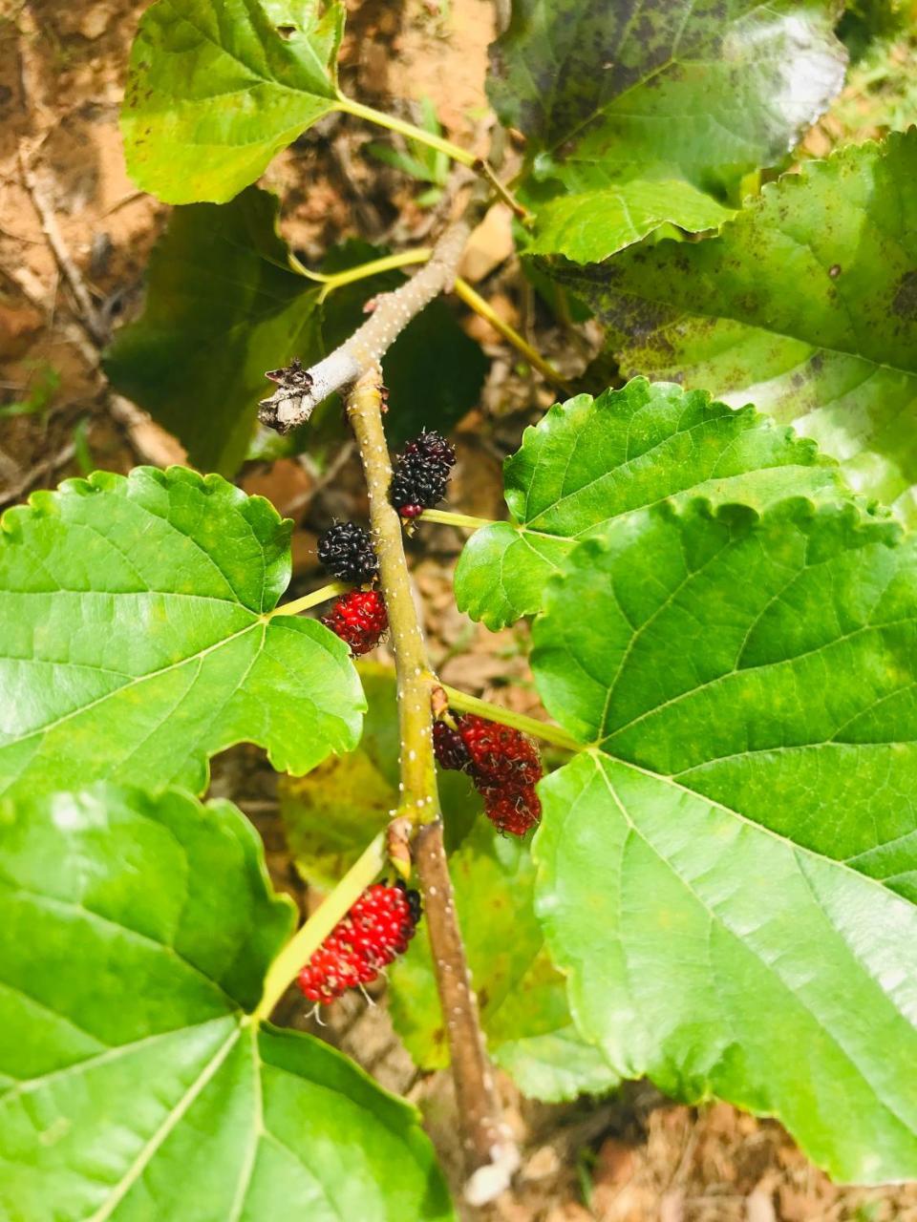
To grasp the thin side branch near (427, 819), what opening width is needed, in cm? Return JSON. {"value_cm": 0.5}
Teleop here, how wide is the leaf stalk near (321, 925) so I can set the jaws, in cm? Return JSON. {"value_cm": 0.3}
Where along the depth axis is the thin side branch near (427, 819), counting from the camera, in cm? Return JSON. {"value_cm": 17.3}
